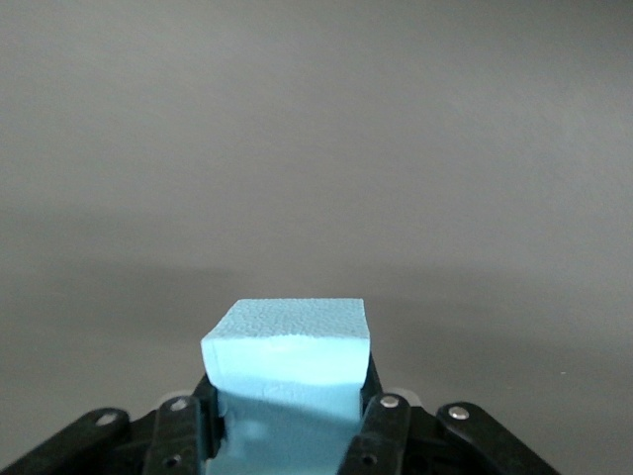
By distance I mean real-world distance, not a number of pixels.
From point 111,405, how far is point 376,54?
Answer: Around 41.1 cm
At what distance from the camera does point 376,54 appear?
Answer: Around 31.4 cm
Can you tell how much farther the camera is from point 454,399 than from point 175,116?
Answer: Around 5.3 cm
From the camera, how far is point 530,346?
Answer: Around 36.6 cm
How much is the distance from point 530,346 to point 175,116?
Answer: Around 38.8 cm
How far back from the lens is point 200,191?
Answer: Around 33.6 cm
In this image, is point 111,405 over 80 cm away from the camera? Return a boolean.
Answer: False
